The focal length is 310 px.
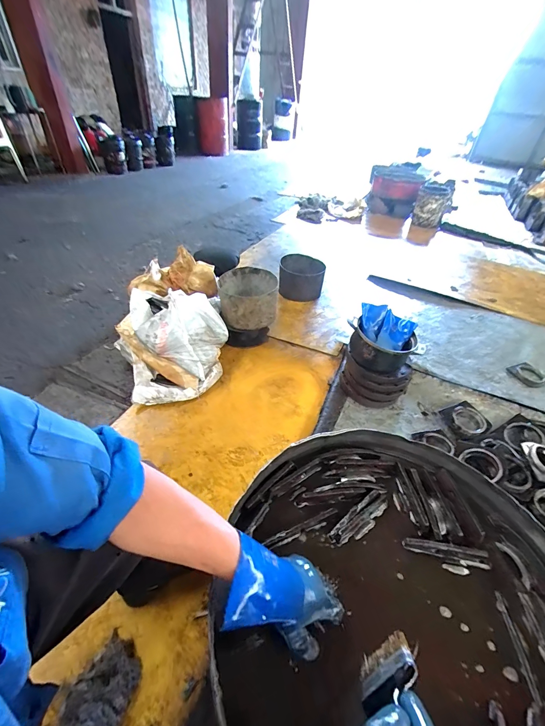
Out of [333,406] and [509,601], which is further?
[333,406]

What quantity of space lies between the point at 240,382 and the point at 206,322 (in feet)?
0.976

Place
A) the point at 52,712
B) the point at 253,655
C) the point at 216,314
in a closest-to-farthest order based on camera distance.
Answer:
the point at 253,655, the point at 52,712, the point at 216,314

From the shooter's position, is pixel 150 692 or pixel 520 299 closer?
pixel 150 692

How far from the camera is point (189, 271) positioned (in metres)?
1.467

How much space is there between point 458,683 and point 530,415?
1.132 meters

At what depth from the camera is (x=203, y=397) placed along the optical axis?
1.285 meters

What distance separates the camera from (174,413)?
1.215 metres

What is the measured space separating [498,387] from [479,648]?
1.253 metres

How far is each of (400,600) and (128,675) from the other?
23.21 inches

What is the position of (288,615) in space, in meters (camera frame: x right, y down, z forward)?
(0.021, 0.342, 0.423)

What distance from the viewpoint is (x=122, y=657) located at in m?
0.671

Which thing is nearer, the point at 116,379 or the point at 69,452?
the point at 69,452

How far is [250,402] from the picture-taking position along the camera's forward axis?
1292 mm

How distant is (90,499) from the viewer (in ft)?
1.055

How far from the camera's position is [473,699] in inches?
17.14

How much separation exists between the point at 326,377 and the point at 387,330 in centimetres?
34.4

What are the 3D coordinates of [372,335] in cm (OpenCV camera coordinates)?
(39.1, -10.6, 122.8)

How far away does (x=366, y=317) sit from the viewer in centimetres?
123.9

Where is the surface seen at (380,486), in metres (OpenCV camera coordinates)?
(0.228, 0.262, 0.664)

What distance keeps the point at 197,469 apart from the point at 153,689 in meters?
0.515

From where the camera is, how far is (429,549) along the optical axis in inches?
22.09

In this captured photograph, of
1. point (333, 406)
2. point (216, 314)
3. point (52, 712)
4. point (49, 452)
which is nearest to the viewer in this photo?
point (49, 452)
